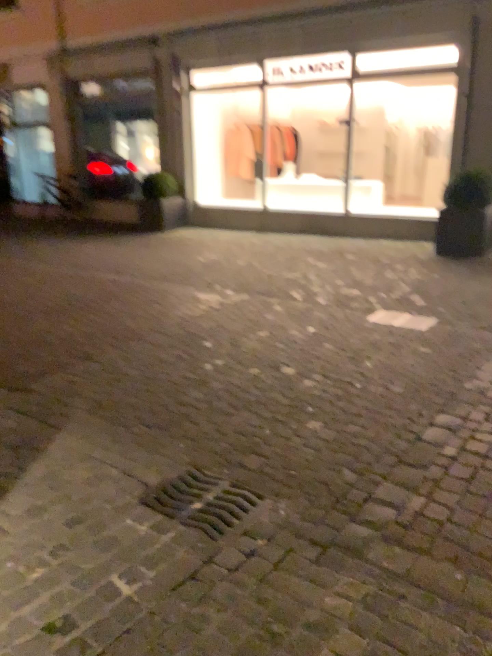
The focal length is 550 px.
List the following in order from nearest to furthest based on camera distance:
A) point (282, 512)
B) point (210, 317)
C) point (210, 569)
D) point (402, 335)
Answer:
point (210, 569) → point (282, 512) → point (402, 335) → point (210, 317)

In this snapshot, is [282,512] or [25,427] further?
[25,427]

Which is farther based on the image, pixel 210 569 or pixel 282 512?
pixel 282 512

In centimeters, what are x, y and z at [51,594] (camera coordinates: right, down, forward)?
(-64, 91, 182)

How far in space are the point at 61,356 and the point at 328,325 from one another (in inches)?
80.2

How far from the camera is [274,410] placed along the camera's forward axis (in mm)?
3072

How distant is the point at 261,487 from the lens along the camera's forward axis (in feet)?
7.97

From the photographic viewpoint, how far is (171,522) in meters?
2.20

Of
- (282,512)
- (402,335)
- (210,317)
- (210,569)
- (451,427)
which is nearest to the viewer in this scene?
(210,569)

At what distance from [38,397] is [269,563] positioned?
77.0 inches

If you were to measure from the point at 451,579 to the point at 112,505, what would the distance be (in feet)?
4.38

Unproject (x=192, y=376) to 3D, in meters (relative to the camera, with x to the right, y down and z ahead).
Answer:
(-0.34, 0.36, 3.53)

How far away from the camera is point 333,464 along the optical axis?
8.39ft

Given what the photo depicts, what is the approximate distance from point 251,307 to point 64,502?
285 cm

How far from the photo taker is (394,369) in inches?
139

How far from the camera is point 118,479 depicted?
249cm

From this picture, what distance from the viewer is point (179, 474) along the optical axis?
2.55 m

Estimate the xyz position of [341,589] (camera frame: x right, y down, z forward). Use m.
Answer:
(0.32, 0.90, 1.84)

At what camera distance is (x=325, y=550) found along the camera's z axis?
202 cm

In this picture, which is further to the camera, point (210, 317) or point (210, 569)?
point (210, 317)

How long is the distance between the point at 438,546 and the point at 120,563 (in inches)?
45.6

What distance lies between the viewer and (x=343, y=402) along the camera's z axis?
3.12m

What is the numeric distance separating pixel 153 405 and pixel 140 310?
1864 mm
